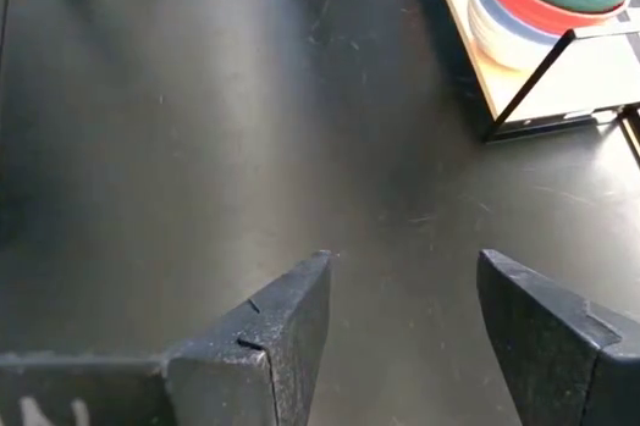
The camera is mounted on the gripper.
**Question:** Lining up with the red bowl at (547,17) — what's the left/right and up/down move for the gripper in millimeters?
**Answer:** right 148 millimeters and up 92 millimeters

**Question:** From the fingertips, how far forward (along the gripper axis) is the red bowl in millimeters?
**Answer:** 308 millimeters

